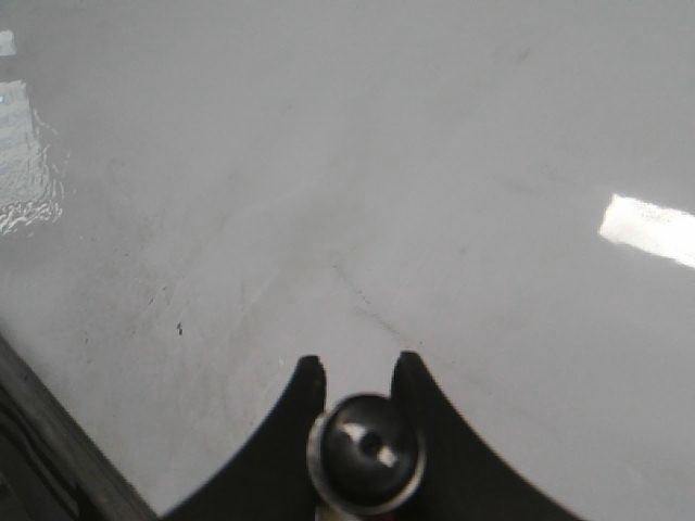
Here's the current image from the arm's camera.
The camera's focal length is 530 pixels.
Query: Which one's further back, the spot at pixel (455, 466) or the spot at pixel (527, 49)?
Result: spot at pixel (527, 49)
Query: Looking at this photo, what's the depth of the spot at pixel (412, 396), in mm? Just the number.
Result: 92
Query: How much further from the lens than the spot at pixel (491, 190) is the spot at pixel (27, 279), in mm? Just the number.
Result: 134
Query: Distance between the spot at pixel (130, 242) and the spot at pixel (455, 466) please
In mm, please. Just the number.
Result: 360
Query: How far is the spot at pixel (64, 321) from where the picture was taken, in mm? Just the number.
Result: 382
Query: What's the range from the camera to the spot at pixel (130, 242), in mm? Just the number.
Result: 385
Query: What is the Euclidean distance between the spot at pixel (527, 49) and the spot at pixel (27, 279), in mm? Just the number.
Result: 394
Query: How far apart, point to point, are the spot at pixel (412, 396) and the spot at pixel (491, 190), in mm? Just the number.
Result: 210
